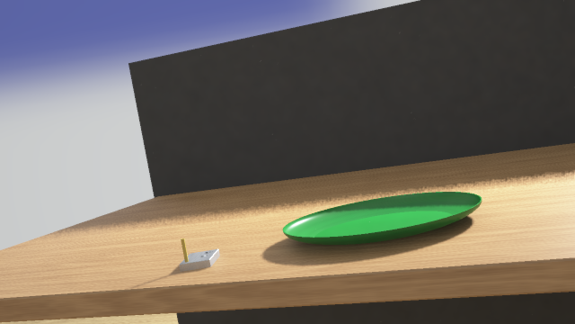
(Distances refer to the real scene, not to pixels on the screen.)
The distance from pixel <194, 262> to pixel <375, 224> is 0.23 m.
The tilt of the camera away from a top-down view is 85°.
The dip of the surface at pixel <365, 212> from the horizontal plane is 17°.
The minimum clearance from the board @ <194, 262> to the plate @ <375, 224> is 0.08 m.
